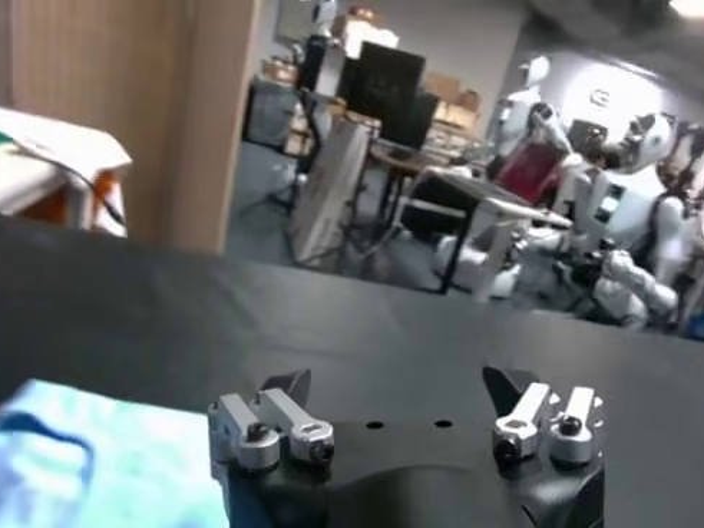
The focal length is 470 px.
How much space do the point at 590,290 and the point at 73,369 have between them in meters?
2.071

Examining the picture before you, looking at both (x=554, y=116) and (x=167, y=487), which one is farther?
(x=554, y=116)

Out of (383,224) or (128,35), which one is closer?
(128,35)

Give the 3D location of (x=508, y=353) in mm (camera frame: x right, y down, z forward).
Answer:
(191, 109, 561)

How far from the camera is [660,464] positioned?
42.8 centimetres

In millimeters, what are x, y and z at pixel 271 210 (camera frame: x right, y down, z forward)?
(-613, -414, 3680)

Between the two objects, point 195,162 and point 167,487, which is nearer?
point 167,487

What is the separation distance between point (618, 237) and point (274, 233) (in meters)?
2.118

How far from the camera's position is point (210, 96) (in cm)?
155.8

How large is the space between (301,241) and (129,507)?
8.399 feet

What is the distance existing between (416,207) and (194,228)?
2650mm

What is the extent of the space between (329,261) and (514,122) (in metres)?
1.413

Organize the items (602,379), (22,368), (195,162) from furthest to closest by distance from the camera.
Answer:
(195,162) > (602,379) > (22,368)

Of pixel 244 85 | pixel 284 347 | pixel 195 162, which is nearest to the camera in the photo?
pixel 284 347

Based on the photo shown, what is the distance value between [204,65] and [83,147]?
762mm

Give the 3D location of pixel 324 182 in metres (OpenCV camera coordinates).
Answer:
(-0.152, -0.465, 2.729)

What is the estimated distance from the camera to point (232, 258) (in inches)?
23.84

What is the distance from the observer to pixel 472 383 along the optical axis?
480 mm

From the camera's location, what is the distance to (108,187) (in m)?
1.114

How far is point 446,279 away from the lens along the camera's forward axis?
2642 mm

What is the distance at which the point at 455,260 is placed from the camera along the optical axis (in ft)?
8.482

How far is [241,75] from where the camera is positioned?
135.5cm

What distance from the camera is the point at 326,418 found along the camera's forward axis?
0.378 m
